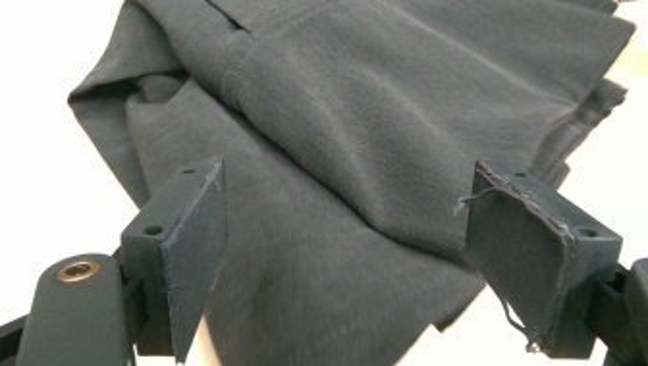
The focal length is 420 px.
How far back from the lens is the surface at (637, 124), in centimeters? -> Around 27.7 centimeters
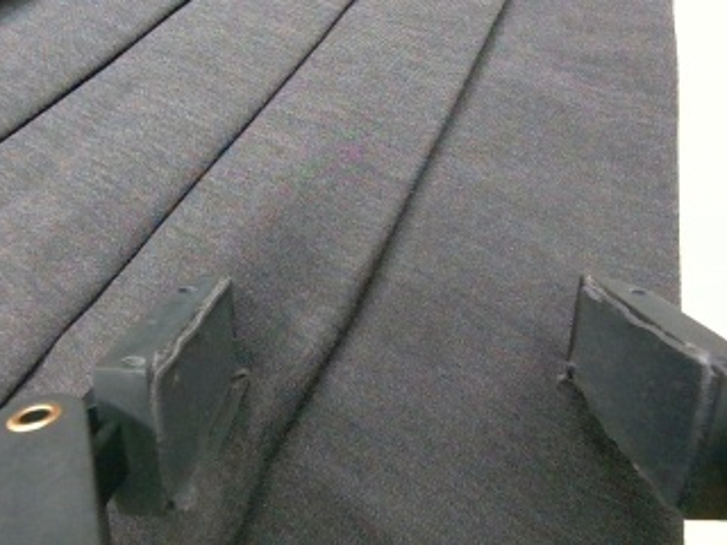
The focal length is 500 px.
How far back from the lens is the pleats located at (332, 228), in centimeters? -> Around 11.9 centimeters
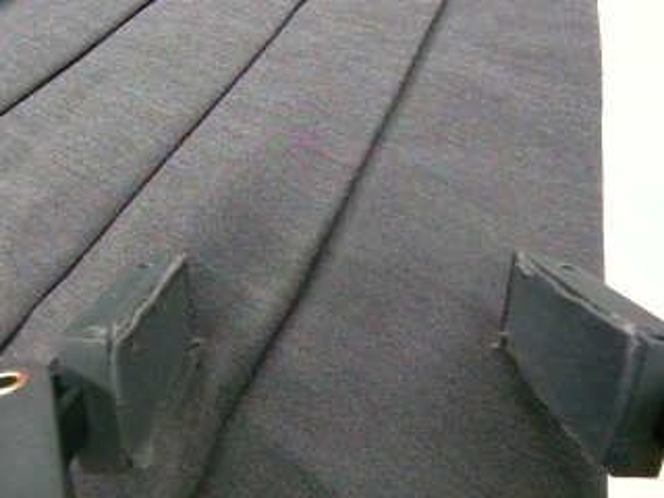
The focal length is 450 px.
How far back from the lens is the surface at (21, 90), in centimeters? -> Around 14.2 centimeters
